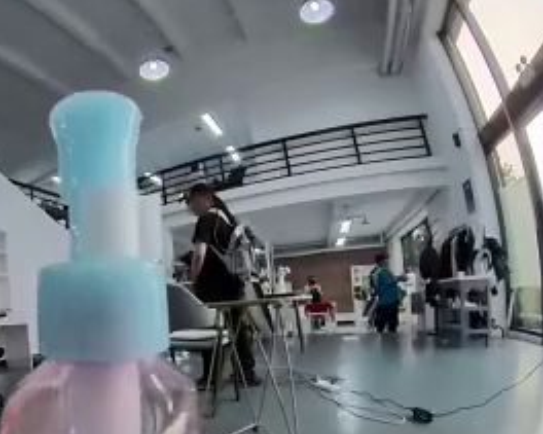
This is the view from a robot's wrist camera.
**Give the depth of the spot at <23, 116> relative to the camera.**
~6.128 m

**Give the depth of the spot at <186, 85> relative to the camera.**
~6.885 m

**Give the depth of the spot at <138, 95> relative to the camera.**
~6.915 m

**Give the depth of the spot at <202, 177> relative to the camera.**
~6.972 m

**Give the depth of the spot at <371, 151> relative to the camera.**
~6.248 m

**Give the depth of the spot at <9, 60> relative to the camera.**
~4.815 m

